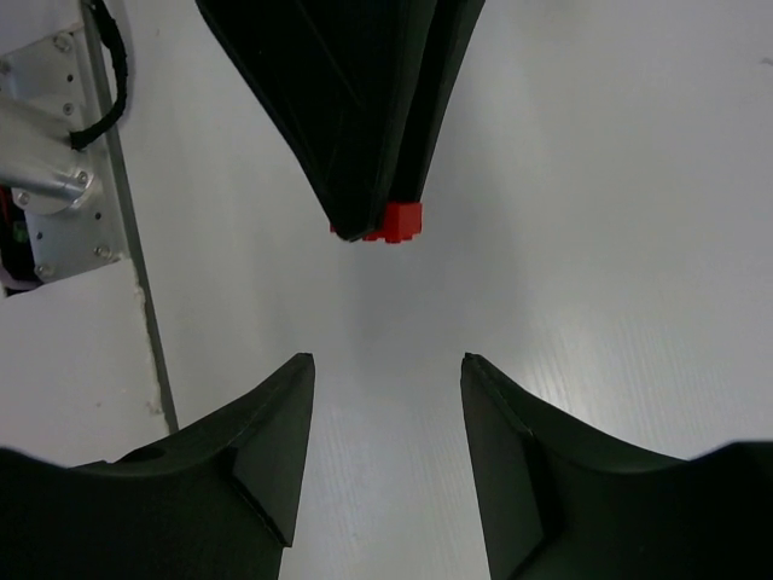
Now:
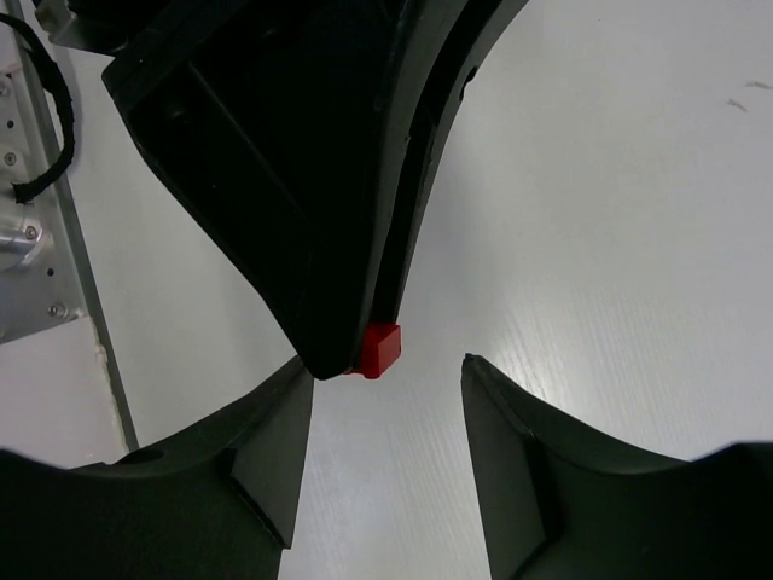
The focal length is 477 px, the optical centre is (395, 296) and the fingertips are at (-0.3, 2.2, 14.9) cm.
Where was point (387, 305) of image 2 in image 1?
[409, 186]
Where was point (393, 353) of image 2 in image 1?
[414, 227]
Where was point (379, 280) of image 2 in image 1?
[402, 153]
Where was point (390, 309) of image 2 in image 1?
[413, 191]
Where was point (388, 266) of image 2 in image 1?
[410, 148]
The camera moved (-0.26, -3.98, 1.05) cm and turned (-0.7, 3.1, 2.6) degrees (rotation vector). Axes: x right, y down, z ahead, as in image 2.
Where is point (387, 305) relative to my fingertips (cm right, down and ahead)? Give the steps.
In image 1: (409, 186)
Lens distortion: small
Corrected for the turn = (409, 186) rotated by (0.7, -3.1, -2.6) degrees = (378, 180)
Parallax in y = 180 - 305 = -125 px
Pixels from centre = 180 - 296 = -116 px
Depth = (focal length * move down - pixels from centre * move ahead) / parallax = (477 * (-3.98) - (-116) * 1.05) / (-125) = (-1898.46 - (-121.8)) / (-125) = -1776.66 / (-125) = 14.2 cm
Right of the camera = (x - centre x) * depth / focal length = (387 - 395) * 14.2 / 477 = -0.2 cm
Down from the camera = (y - centre y) * depth / focal length = (305 - 296) * 14.2 / 477 = 0.3 cm
From the fingertips = (right, down, depth) - fingertips = (-0.2, 0.3, 14.2) - (-0.3, 2.2, 14.9) = (0.1, -1.9, -0.7) cm
Is that point where the fingertips would close? maybe
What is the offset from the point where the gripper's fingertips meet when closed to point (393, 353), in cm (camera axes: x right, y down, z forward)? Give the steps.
In image 1: (414, 227)
Lens distortion: small
Corrected for the turn = (414, 227) rotated by (0.7, -3.1, -2.6) degrees = (385, 221)
Parallax in y = 221 - 353 = -132 px
Pixels from centre = 221 - 296 = -75 px
Depth = (focal length * move down - pixels from centre * move ahead) / parallax = (477 * (-3.98) - (-75) * 1.05) / (-132) = (-1898.46 - (-78.75)) / (-132) = -1819.71 / (-132) = 13.8 cm
Right of the camera = (x - centre x) * depth / focal length = (393 - 395) * 13.8 / 477 = -0.1 cm
Down from the camera = (y - centre y) * depth / focal length = (353 - 296) * 13.8 / 477 = 1.6 cm
From the fingertips = (right, down, depth) - fingertips = (-0.1, 1.6, 13.8) - (-0.3, 2.2, 14.9) = (0.2, -0.6, -1.1) cm
Is that point where the fingertips would close? maybe
